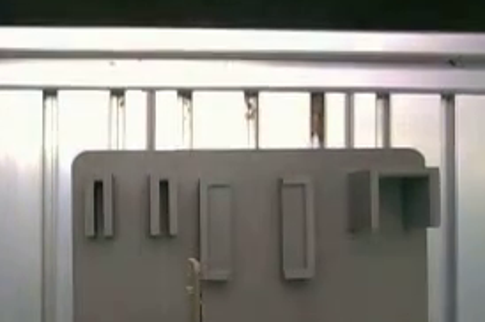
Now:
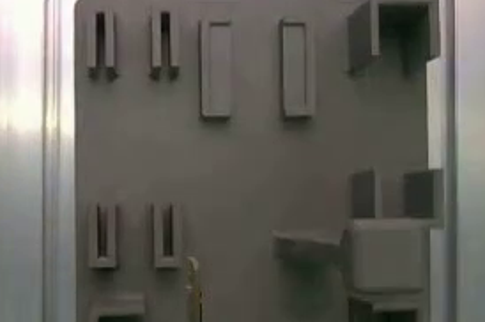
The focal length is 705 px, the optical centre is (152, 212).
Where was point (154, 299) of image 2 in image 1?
out of view
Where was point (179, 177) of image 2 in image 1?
out of view
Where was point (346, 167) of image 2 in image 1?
out of view
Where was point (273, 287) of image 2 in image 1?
out of view
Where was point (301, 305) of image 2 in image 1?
out of view
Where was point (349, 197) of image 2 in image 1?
out of view
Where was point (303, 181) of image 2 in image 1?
out of view
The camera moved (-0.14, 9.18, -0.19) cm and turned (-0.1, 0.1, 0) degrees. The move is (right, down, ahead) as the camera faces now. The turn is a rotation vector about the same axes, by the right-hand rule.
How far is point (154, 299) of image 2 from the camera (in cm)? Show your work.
In image 1: out of view, so can't triangulate
Depth ≈ 40.8 cm
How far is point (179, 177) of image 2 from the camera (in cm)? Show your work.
In image 1: out of view, so can't triangulate
Depth ≈ 40.8 cm
